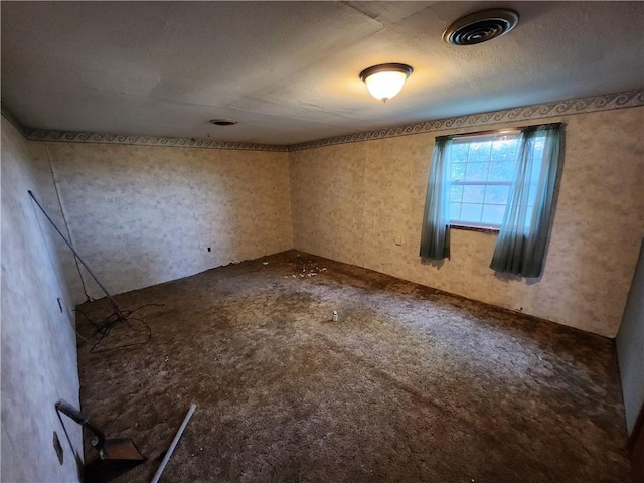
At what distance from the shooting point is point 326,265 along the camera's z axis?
4633 millimetres

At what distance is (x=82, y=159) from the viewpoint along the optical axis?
3.21 meters

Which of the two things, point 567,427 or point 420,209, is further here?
point 420,209

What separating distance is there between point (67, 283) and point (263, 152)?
11.0 feet

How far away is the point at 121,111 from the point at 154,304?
2.20 meters

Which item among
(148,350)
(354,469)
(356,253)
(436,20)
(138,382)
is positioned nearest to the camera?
(436,20)

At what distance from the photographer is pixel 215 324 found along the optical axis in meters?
2.82

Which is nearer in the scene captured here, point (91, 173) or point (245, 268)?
point (91, 173)

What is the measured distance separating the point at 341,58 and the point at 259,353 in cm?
226

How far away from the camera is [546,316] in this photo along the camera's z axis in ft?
8.94

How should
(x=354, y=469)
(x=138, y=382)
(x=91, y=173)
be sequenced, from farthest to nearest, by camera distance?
(x=91, y=173) → (x=138, y=382) → (x=354, y=469)

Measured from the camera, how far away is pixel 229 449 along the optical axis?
154 centimetres

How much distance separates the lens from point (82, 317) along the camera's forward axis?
3023 mm

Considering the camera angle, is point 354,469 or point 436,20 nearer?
point 436,20

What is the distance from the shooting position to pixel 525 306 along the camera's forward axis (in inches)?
112

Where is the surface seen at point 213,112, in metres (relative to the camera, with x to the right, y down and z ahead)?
(-0.99, -1.18, 2.43)

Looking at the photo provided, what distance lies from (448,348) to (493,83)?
2.11 metres

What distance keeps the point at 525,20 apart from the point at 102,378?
339 cm

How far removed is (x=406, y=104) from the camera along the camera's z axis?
2.35 metres

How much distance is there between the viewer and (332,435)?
1607 millimetres

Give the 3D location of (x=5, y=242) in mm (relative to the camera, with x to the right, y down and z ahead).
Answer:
(-1464, 2, 1231)

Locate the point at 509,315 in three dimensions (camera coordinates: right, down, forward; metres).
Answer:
(2.02, 0.80, 2.86)

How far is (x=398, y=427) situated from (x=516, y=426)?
2.35ft
